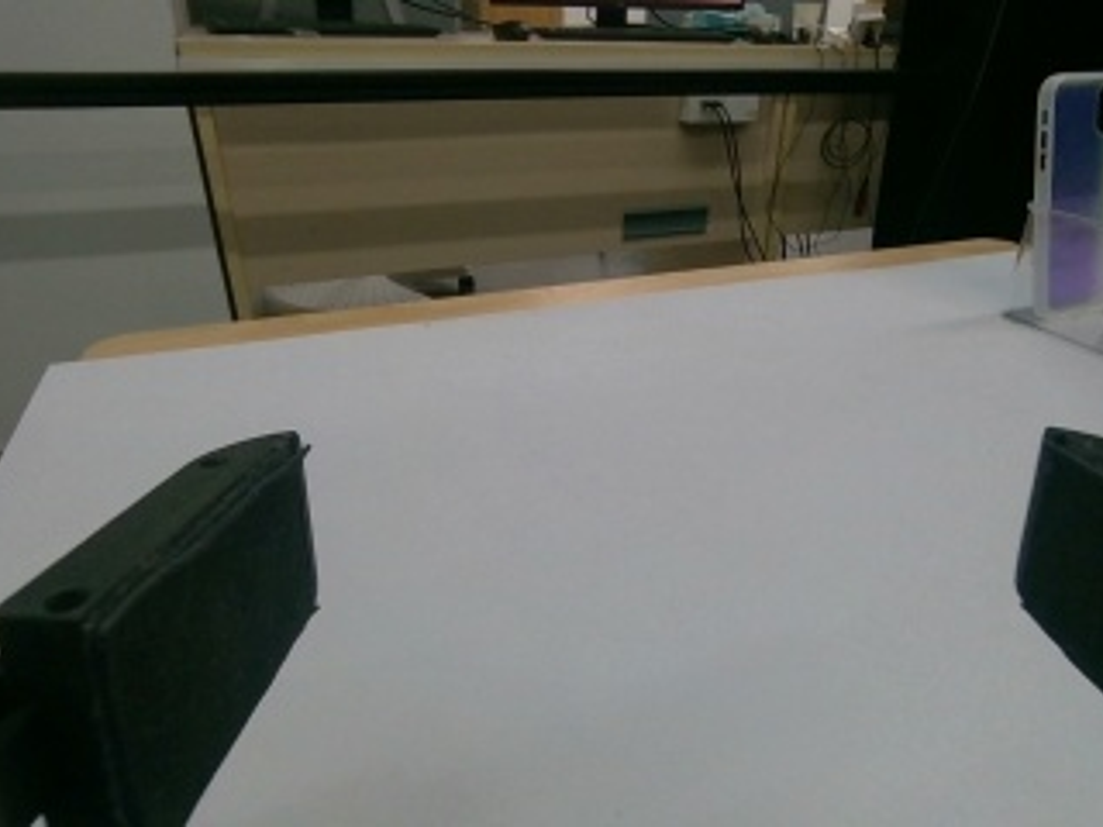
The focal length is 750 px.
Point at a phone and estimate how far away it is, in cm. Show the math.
Location: (1087, 98)
Edges: (1074, 306), (1089, 73)
Apparent size = sqrt((1089 - 1074)^2 + (306 - 73)^2) = 233 px
True size ≈ 14.2 cm
Depth = focal length * true size / apparent size = 750 * 14.2 / 233 = 45.7 cm
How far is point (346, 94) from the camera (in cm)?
103.4
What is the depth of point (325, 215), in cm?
140.5
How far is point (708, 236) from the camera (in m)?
1.731
